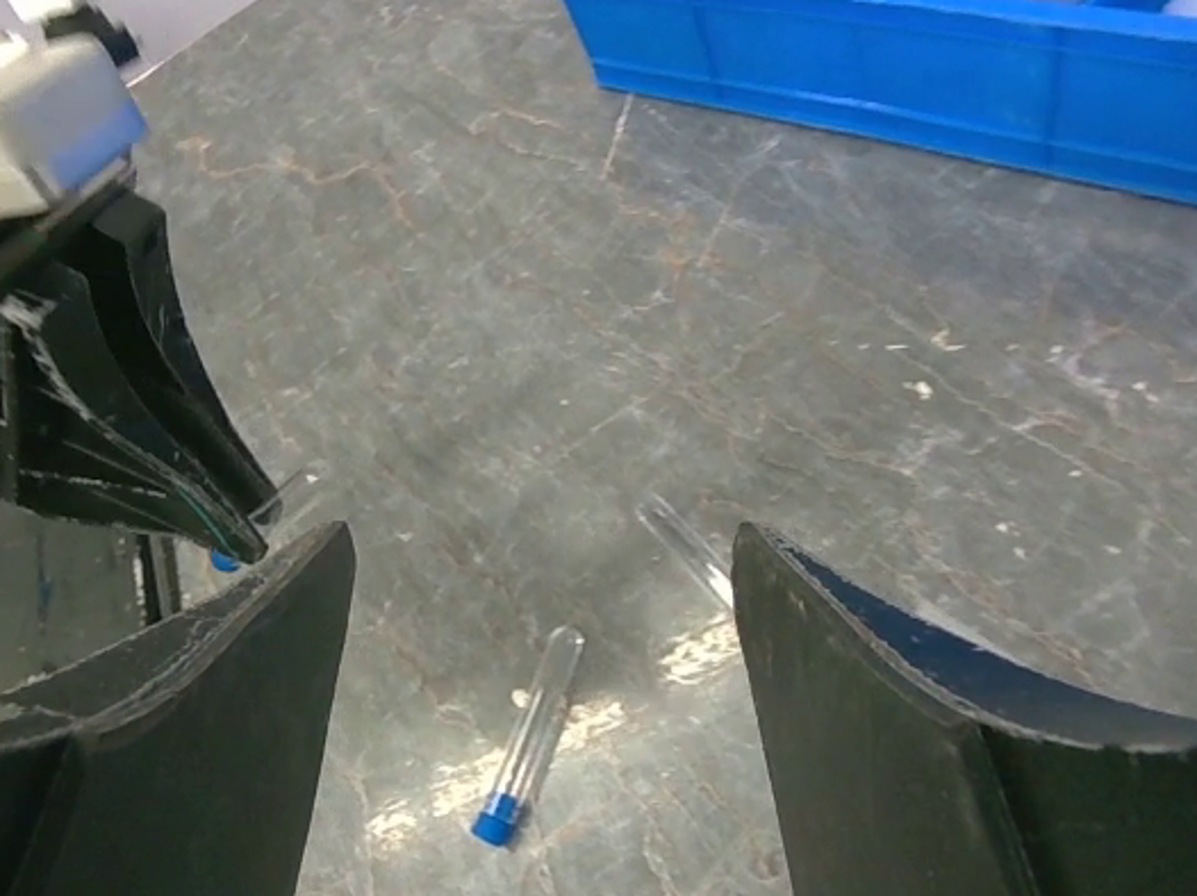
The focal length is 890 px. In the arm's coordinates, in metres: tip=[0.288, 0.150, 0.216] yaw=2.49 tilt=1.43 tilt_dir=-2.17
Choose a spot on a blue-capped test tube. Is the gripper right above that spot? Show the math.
Blue-capped test tube: pixel (540, 726)
Where the gripper would land: (740, 774)
Error right in the picture ≈ -0.075 m
Error up in the picture ≈ 0.023 m
Picture right, in the arm's axes = (cos(yaw), sin(yaw)) = (cos(2.49), sin(2.49)) = (-0.795, 0.606)
Picture up, in the arm's axes = (-sin(yaw), cos(yaw)) = (-0.606, -0.795)
Move = error right × picture right + error up × picture up = -0.075 × (-0.795, 0.606) + 0.023 × (-0.606, -0.795) = (0.046, -0.064) m
Target = tip + move = (0.288, 0.150) + (0.046, -0.064) = (0.334, 0.086) m
Length of the move = √(0.046² + (-0.064)²) = 0.079 m
Lined up (within 0.02 m)? 0.079 ≥ 0.02, so no
